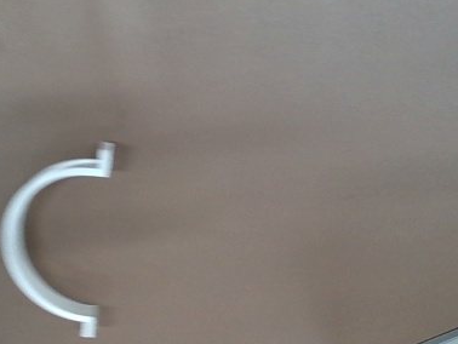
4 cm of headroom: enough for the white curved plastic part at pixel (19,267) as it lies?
yes

